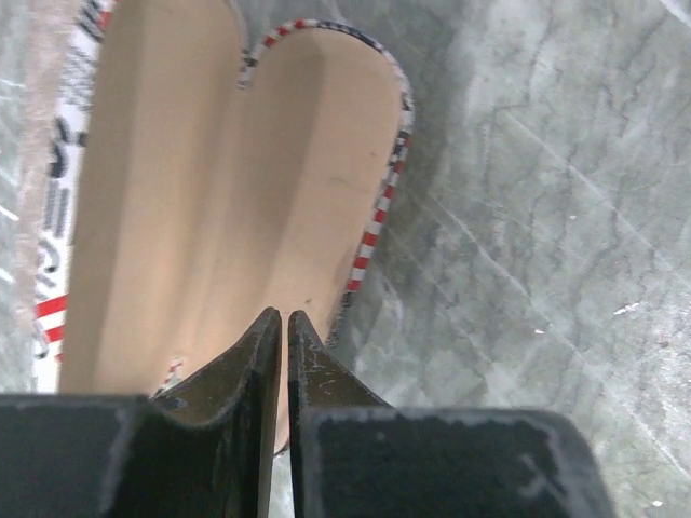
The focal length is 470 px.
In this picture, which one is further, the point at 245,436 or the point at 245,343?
the point at 245,343

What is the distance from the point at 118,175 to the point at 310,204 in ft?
0.227

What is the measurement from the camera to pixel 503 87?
0.141 metres

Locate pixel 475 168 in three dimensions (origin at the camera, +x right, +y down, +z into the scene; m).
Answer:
(0.040, -0.028, 0.149)

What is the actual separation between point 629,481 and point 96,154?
0.185 meters

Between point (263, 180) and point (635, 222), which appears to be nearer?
point (635, 222)

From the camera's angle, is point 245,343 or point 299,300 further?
point 299,300

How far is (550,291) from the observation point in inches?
5.91

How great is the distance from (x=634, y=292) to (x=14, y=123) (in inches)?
10.82

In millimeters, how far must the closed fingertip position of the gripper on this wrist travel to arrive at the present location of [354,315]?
37

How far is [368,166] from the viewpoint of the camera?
154 mm

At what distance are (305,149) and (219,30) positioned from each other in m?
0.047

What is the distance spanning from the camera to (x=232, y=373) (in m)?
0.090

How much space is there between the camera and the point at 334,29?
0.135 metres

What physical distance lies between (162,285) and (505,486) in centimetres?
15.0

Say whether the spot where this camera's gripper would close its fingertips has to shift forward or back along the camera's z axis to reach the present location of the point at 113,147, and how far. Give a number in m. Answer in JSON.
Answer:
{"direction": "back", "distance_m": 0.034}

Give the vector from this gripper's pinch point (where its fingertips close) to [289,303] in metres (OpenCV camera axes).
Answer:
(-0.002, -0.001, 0.034)

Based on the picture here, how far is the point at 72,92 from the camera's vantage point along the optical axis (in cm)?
10.0

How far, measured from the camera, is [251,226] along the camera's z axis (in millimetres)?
179

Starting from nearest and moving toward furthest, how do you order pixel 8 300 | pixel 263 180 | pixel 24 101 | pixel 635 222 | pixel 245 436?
pixel 245 436 → pixel 635 222 → pixel 263 180 → pixel 24 101 → pixel 8 300

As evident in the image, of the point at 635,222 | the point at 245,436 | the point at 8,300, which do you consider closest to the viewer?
the point at 245,436

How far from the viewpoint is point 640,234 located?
138 millimetres

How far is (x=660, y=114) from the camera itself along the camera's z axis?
0.426 feet

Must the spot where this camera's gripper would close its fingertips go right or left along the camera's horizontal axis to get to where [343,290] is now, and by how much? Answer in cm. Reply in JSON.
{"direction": "right", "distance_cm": 1.9}

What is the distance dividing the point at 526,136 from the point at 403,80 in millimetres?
41

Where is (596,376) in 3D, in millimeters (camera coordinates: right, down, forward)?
(77, 36, 151)

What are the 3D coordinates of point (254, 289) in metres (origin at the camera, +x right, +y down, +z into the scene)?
(-0.037, 0.012, 0.187)
